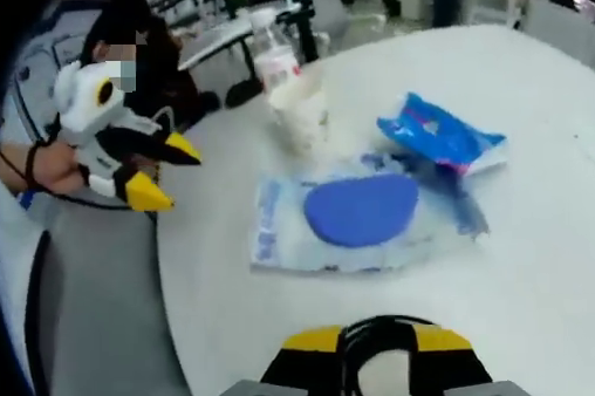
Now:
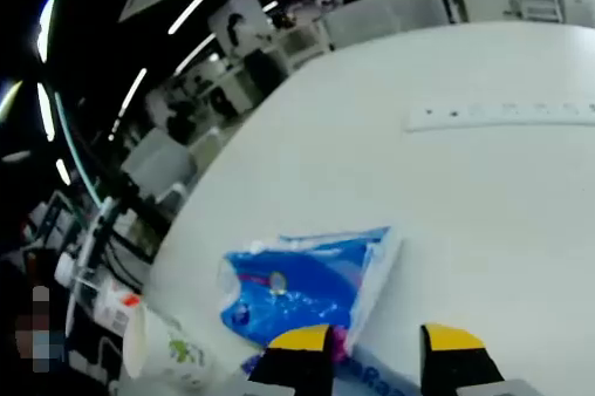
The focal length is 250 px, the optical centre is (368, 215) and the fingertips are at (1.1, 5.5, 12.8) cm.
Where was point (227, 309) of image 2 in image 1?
[385, 118]
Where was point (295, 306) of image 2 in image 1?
[436, 141]
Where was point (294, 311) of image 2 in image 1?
[435, 143]
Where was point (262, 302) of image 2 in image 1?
[415, 128]
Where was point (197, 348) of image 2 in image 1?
[329, 130]
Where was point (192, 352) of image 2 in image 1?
[328, 127]
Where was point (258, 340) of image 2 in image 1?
[400, 143]
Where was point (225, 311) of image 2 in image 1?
[383, 118]
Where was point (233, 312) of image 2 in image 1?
[389, 122]
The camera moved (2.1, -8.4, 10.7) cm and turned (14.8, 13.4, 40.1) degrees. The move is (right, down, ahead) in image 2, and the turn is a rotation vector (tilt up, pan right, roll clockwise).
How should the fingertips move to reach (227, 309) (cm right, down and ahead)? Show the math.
Match in image 1: (385, 118)
Lens distortion: too large to triangulate
Depth by eye: about 17.0 cm
Right of the camera: about -11.5 cm
Down from the camera: about 7.7 cm
From the fingertips = (right, down, depth) - fingertips = (-11.5, 7.7, 17.0) - (1.1, 5.5, 12.8) = (-12.6, 2.2, 4.2) cm
Between the fingers? no
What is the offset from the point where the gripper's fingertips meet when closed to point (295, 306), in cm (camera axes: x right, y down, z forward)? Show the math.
Match in image 1: (436, 141)
Lens distortion: too large to triangulate
Depth by eye: about 15.3 cm
Right of the camera: about -4.8 cm
Down from the camera: about 6.0 cm
From the fingertips = (right, down, depth) - fingertips = (-4.8, 6.0, 15.3) - (1.1, 5.5, 12.8) = (-5.9, 0.5, 2.5) cm
Between the fingers? no
